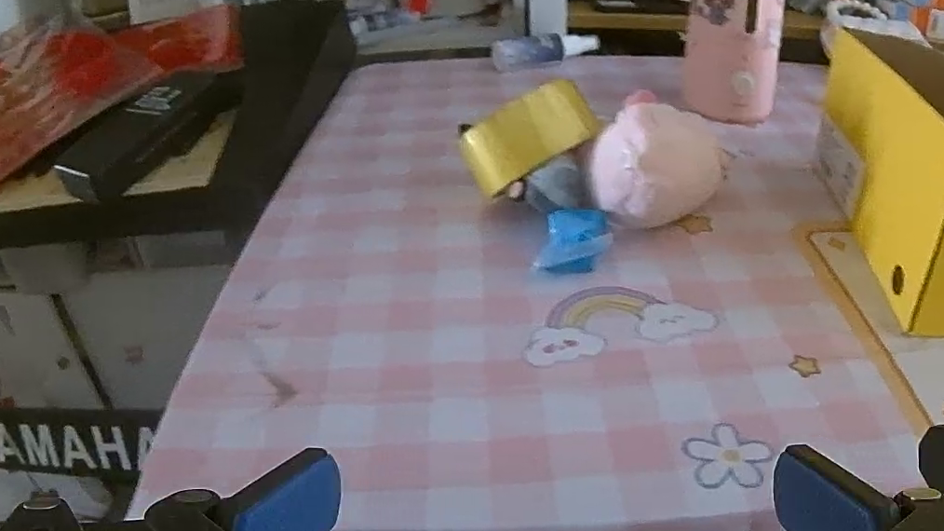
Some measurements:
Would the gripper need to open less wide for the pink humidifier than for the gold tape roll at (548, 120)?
no
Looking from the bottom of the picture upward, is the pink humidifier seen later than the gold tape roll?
yes
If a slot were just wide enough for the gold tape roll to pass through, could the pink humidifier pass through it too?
no
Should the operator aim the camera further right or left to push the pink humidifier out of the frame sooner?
left
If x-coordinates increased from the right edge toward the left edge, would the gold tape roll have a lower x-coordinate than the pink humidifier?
no
